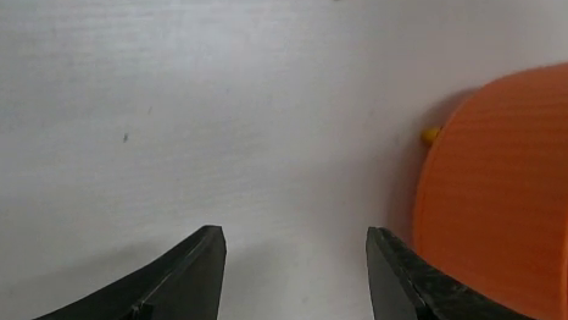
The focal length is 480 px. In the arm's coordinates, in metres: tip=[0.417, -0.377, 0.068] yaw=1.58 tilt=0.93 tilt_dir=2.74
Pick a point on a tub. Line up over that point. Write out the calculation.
Tub: at (518, 200)
Where the gripper would land: (239, 217)
Gap right in the image: about 0.073 m
Gap up in the image: about 0.008 m
Image right, in the arm's axes = (cos(yaw), sin(yaw)) = (cos(1.58), sin(1.58)) = (-0.009, 1.000)
Image up, in the arm's axes = (-sin(yaw), cos(yaw)) = (-1.000, -0.009)
Move = gap right * image right + gap up * image up = 0.073 * (-0.009, 1.000) + 0.008 * (-1.000, -0.009) = (-0.009, 0.073) m
Target = tip + move = (0.417, -0.377) + (-0.009, 0.073) = (0.408, -0.304) m
Length of the move = sqrt((-0.009)^2 + 0.073^2) = 0.074 m
Already lined up (within 0.02 m)? 0.074 >= 0.02, so no
